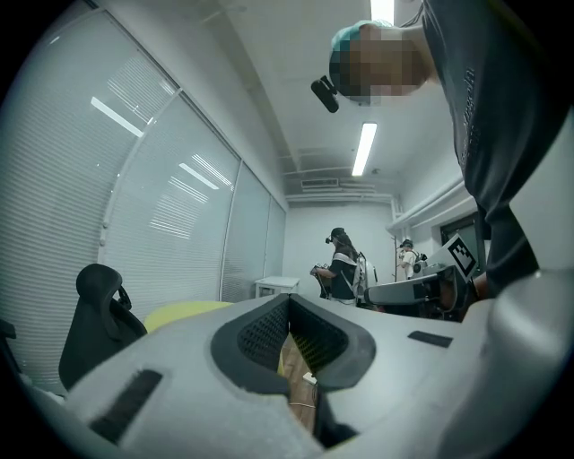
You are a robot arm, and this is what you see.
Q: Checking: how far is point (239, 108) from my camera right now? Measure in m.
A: It's 1.375 m away.
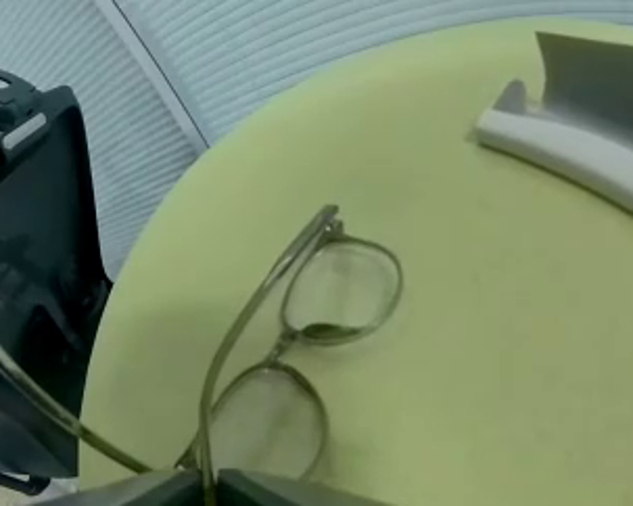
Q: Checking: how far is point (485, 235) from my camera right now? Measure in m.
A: It's 0.154 m away.
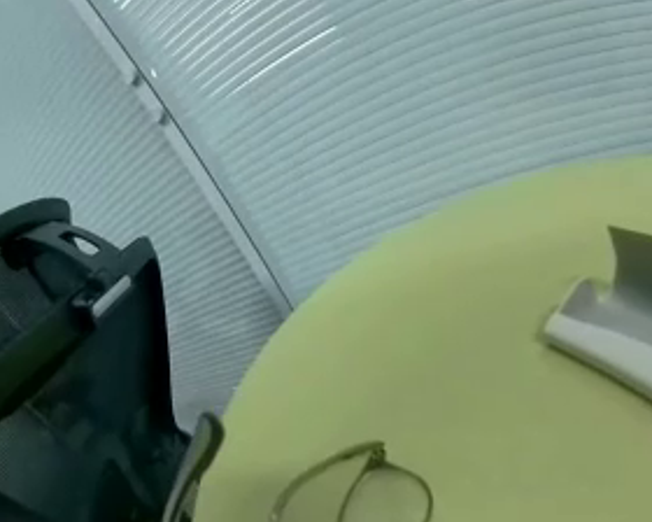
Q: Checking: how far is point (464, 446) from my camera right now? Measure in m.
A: It's 0.184 m away.
